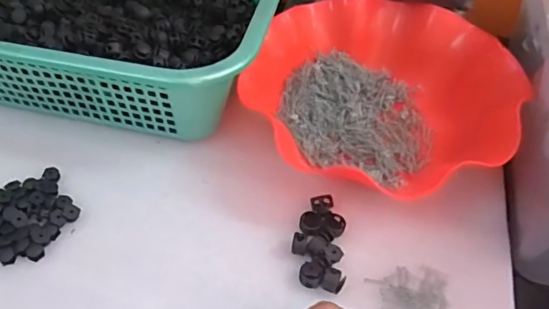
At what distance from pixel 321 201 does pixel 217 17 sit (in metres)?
0.257

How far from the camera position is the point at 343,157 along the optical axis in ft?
1.493

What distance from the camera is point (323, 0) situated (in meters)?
0.520

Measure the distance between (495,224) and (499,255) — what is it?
28 millimetres

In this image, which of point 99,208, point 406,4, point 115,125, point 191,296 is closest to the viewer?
point 191,296

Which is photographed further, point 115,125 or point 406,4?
point 406,4

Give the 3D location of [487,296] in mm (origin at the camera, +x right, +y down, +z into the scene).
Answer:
(143, 98, 381)

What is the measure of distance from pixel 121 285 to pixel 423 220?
24.2 cm

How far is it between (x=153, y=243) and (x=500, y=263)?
0.842 feet

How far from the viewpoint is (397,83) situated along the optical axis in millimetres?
513

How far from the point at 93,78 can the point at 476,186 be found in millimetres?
327

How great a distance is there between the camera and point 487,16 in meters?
0.657

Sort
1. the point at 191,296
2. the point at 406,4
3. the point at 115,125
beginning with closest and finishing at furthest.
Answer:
1. the point at 191,296
2. the point at 115,125
3. the point at 406,4

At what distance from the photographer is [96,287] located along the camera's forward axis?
14.41 inches

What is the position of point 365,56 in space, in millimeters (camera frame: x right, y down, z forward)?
(85, -96, 522)

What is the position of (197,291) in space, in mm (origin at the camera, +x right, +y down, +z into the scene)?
(-58, 101, 372)

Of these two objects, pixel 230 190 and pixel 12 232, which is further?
pixel 230 190

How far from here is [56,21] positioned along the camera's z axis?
51.6 cm

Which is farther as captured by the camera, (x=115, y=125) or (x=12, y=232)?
(x=115, y=125)

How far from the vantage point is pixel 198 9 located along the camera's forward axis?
58.9 cm

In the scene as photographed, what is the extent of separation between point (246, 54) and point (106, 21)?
0.617ft

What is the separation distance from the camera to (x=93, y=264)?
37.7 cm

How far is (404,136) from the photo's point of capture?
47.4 cm
